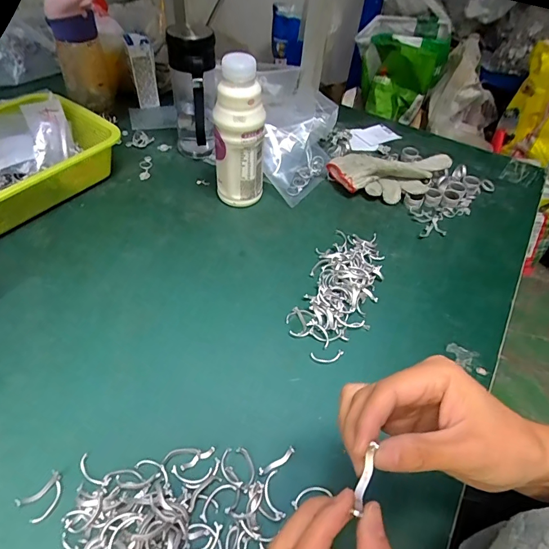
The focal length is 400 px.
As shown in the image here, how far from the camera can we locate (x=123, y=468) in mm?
341

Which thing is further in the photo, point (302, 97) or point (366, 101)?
point (366, 101)

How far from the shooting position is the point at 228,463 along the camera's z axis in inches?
13.77

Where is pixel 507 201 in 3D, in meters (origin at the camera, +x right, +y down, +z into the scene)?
(0.378, -0.119, 0.645)

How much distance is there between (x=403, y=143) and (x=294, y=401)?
1.806 ft

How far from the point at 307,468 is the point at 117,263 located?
330mm

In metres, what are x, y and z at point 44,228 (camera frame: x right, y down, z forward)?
(-0.306, -0.061, 0.528)

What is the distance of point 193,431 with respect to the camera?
0.364 metres

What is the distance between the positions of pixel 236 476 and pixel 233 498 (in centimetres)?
1.8

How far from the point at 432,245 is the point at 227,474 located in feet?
1.331

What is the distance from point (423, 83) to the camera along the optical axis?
1779 millimetres

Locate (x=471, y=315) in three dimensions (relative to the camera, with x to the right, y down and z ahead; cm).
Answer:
(23.8, 5.0, 48.2)

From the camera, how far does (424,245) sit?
562mm

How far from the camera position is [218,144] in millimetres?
523

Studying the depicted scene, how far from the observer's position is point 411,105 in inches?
60.92

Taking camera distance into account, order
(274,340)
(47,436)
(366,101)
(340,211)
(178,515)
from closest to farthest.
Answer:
(178,515) → (47,436) → (274,340) → (340,211) → (366,101)

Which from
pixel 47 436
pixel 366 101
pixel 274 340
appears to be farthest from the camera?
pixel 366 101

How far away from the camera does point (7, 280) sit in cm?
46.4

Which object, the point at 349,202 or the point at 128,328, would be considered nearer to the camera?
the point at 128,328

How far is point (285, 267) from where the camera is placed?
0.514 m

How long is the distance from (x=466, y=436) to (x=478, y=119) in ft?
5.939

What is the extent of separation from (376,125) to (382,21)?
35.03 inches

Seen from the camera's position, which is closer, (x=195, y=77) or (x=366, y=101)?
(x=195, y=77)
